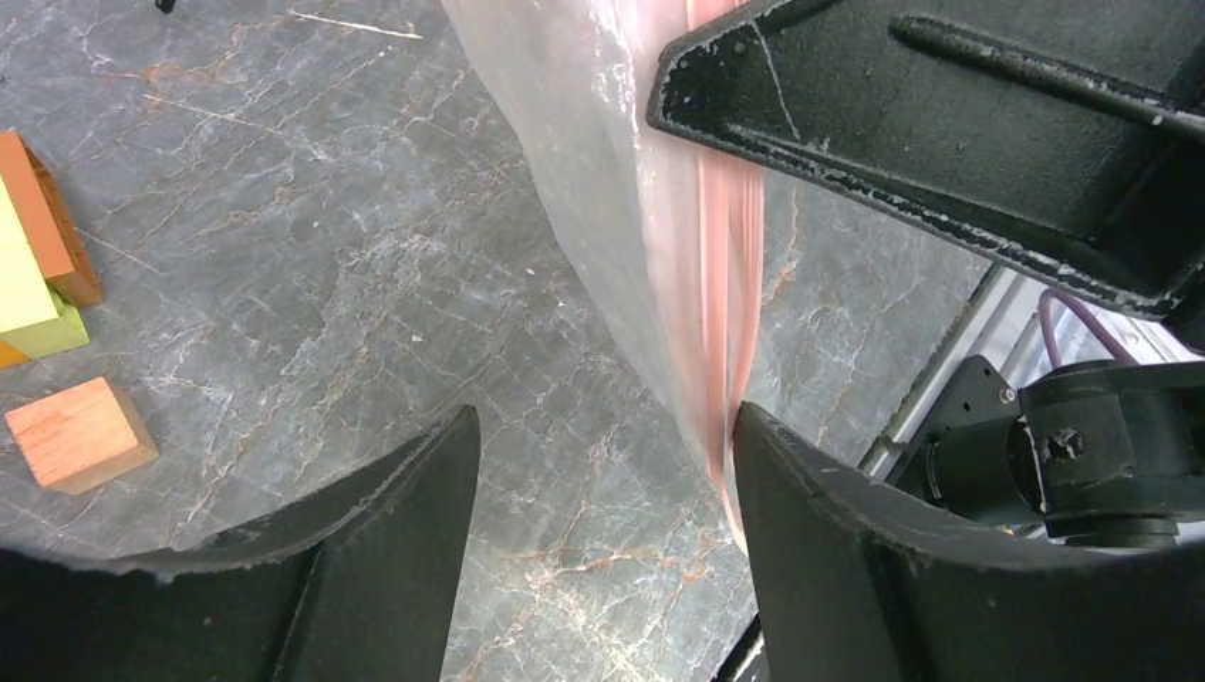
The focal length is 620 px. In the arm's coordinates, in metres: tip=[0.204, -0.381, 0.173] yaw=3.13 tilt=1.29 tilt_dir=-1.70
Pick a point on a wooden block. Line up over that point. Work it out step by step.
Wooden block: at (81, 434)
Where the gripper would land: (481, 504)
Error right in the image ≈ -0.149 m
Error up in the image ≈ 0.014 m
Image right, in the arm's axes = (cos(yaw), sin(yaw)) = (cos(3.13), sin(3.13)) = (-1.000, 0.012)
Image up, in the arm's axes = (-sin(yaw), cos(yaw)) = (-0.012, -1.000)
Move = error right * image right + error up * image up = -0.149 * (-1.000, 0.012) + 0.014 * (-0.012, -1.000) = (0.149, -0.016) m
Goal = tip + move = (0.204, -0.381) + (0.149, -0.016) = (0.353, -0.397) m
Distance to move = sqrt(0.149^2 + (-0.016)^2) = 0.150 m
Lined up already (within 0.02 m)? 0.150 >= 0.02, so no
